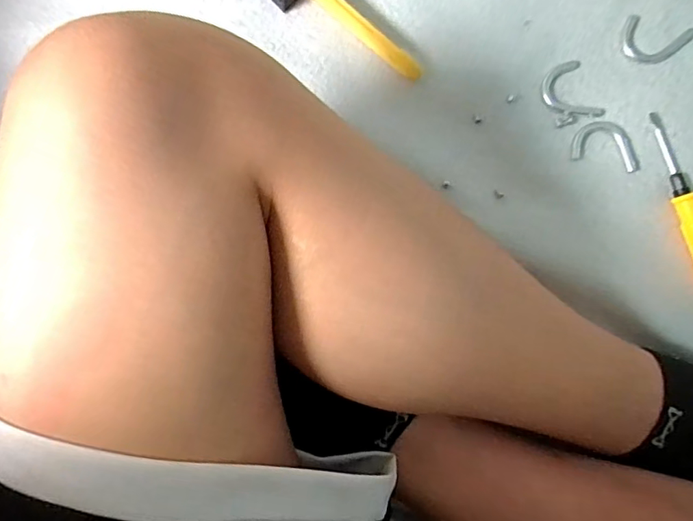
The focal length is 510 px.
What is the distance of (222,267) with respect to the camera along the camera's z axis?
20.4 cm

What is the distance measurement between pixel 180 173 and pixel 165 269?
37 mm

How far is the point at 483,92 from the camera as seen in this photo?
14.52 inches

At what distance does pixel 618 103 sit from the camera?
1.204 ft

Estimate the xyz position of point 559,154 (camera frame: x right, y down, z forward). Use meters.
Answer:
(0.154, -0.077, 0.367)

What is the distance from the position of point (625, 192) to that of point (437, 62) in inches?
6.48

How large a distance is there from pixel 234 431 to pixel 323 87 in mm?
248

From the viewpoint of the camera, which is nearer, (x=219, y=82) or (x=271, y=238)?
(x=219, y=82)

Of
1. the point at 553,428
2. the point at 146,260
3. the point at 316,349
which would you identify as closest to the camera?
the point at 146,260

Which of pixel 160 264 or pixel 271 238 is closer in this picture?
pixel 160 264

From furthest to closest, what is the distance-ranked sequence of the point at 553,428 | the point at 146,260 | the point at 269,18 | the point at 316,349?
1. the point at 269,18
2. the point at 553,428
3. the point at 316,349
4. the point at 146,260

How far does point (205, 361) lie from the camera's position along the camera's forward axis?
0.692 ft

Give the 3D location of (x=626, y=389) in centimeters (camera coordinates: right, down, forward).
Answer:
(16.3, 7.5, 29.3)

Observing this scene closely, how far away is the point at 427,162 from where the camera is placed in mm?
365

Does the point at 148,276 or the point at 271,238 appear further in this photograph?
the point at 271,238

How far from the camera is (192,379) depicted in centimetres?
21.2

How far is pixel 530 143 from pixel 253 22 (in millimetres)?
223

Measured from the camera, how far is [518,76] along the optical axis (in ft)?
1.211

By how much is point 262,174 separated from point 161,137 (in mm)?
42

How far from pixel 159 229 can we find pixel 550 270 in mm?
273

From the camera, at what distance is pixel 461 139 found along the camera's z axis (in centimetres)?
36.7

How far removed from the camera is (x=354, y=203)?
0.227 metres

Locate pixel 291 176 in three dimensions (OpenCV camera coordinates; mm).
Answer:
(-24, -36, 217)
